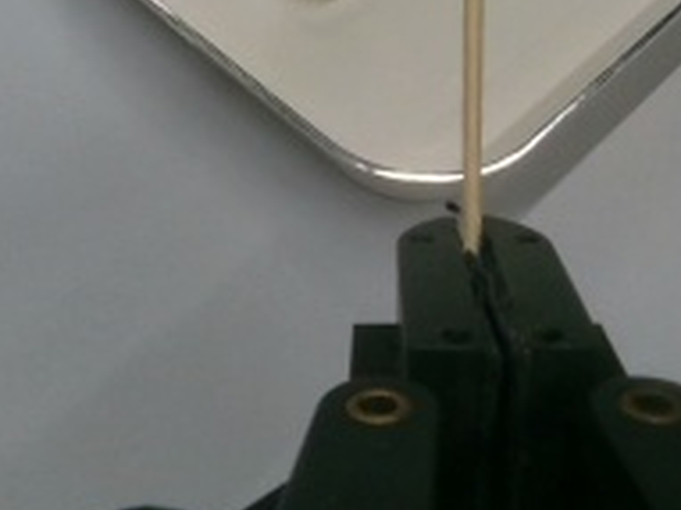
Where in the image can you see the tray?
[629, 51]

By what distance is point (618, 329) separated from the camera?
0.16 metres

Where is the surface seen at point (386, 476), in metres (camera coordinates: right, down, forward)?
(0.004, 0.018, 0.063)

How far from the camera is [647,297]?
6.27 inches

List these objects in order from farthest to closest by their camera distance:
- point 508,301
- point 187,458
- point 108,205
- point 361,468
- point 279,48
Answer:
point 279,48 > point 108,205 > point 187,458 > point 508,301 > point 361,468

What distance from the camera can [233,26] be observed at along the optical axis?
0.636 feet

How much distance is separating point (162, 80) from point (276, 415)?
89mm

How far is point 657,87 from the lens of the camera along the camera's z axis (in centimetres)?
18.8

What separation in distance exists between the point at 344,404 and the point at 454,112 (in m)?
0.12

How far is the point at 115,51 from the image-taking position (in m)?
0.19

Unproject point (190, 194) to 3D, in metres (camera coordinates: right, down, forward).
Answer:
(-0.033, -0.013, 0.172)

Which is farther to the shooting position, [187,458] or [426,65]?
[426,65]

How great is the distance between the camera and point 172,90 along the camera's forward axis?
0.611 feet

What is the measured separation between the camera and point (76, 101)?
0.18 metres

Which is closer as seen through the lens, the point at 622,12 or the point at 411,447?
the point at 411,447

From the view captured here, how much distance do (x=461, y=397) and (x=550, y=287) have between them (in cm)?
1.8

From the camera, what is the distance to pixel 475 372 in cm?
7.8

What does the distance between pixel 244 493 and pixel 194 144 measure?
0.263 ft
